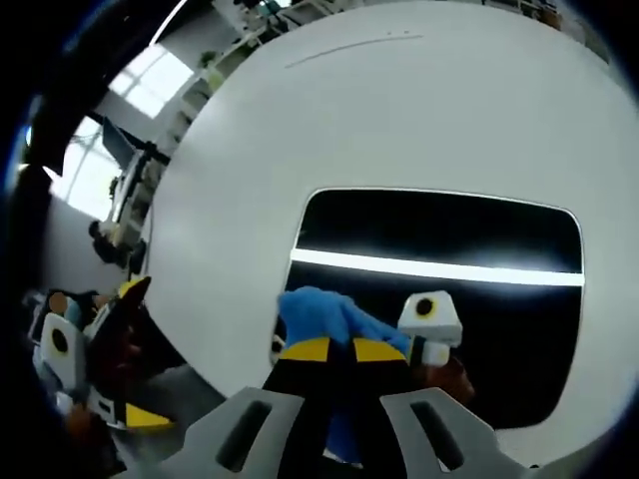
true distance the spot at pixel (x=489, y=137) to the spot at pixel (x=418, y=251) ... 12.9 centimeters.
pixel of the blue cloth ... (x=324, y=313)
